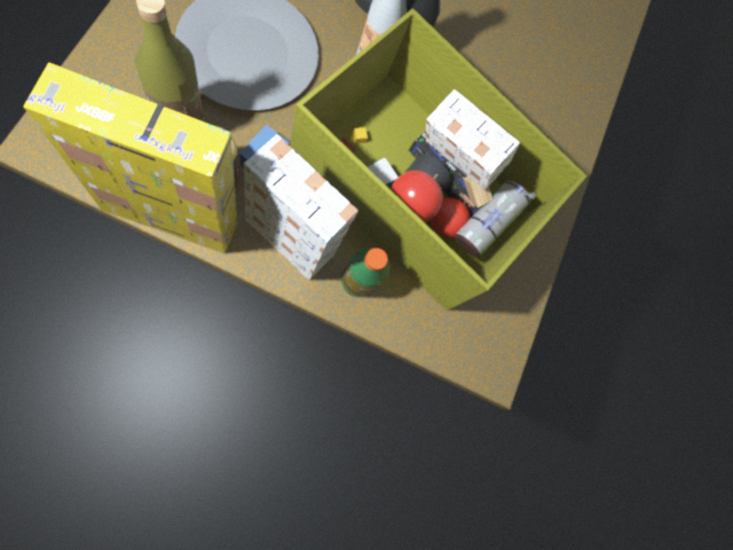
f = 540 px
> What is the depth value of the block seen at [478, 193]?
The z-distance from the camera to the block seen at [478, 193] is 87.6 centimetres.
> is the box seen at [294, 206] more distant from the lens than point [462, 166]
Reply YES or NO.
NO
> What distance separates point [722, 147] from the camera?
Looking through the camera, point [722, 147] is about 211.0 centimetres away.
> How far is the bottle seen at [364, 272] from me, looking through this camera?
Seen from the camera, the bottle seen at [364, 272] lies at a depth of 79.5 centimetres.
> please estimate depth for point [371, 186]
The z-distance from the camera to point [371, 186] is 79.0 centimetres.
